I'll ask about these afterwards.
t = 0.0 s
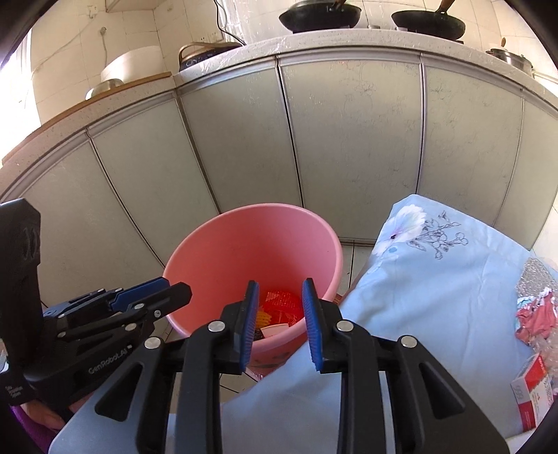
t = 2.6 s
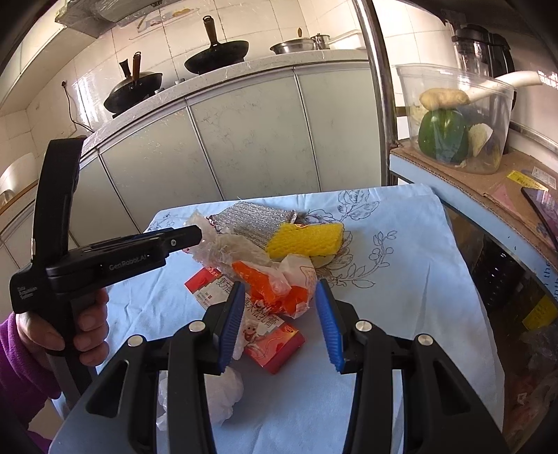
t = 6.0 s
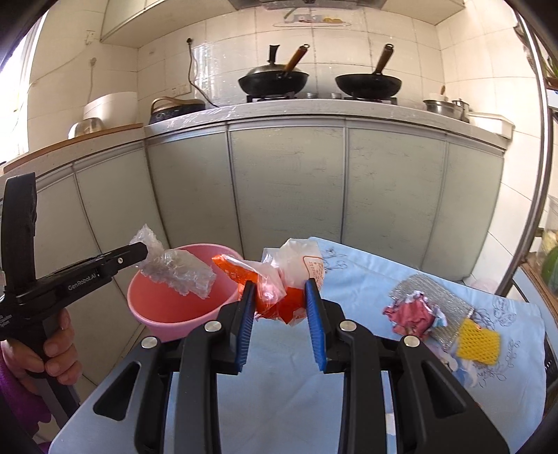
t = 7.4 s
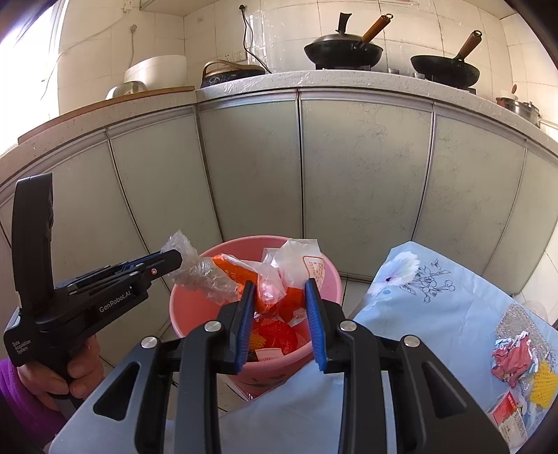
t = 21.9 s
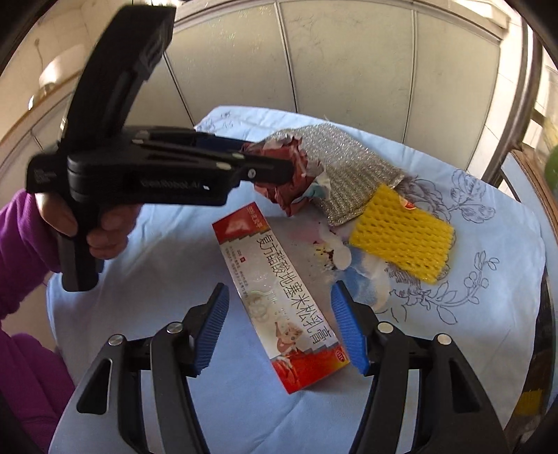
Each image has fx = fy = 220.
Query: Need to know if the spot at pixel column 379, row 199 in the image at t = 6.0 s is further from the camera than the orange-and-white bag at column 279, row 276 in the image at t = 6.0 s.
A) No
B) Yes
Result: B) Yes
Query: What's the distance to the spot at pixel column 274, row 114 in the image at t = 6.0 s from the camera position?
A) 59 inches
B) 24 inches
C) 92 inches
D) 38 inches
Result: B) 24 inches
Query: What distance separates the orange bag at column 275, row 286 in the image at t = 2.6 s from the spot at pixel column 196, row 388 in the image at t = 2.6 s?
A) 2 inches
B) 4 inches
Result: B) 4 inches
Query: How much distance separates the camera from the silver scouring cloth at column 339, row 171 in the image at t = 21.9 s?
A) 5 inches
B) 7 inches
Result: B) 7 inches
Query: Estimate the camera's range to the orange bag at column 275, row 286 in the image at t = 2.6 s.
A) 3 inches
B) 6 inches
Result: B) 6 inches
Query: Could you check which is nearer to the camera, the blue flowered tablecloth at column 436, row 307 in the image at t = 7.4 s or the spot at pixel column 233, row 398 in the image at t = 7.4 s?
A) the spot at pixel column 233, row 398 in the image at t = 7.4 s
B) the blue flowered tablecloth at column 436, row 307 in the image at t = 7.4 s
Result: B) the blue flowered tablecloth at column 436, row 307 in the image at t = 7.4 s
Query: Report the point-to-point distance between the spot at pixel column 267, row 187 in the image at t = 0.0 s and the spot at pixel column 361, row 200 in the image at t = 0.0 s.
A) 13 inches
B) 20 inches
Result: A) 13 inches
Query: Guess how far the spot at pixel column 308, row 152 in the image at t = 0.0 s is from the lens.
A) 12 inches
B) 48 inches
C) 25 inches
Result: C) 25 inches
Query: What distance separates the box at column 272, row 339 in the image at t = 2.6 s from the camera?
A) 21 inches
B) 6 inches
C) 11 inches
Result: B) 6 inches
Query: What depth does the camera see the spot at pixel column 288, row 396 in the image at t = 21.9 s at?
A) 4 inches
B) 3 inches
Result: A) 4 inches
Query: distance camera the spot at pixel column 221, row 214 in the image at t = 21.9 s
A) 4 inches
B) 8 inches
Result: B) 8 inches
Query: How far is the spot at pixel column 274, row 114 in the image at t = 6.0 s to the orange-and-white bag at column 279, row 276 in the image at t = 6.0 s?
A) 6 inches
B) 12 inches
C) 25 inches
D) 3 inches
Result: C) 25 inches
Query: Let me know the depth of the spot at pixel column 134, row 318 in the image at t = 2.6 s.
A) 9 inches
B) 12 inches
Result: A) 9 inches
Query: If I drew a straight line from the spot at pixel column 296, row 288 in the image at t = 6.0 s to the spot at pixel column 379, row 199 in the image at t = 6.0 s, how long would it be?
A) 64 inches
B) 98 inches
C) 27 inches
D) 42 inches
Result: C) 27 inches
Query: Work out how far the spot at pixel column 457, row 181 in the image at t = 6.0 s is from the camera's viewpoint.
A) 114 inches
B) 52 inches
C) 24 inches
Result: C) 24 inches
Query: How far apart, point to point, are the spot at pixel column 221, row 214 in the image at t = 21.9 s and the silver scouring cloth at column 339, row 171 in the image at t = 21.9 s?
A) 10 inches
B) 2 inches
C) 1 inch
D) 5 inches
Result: D) 5 inches
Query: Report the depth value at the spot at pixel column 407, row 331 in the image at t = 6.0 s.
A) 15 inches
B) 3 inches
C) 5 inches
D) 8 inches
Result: D) 8 inches
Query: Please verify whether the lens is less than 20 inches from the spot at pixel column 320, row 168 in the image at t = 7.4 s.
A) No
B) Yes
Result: A) No
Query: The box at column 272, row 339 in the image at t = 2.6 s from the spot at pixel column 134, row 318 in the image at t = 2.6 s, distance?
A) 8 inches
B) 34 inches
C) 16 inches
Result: A) 8 inches
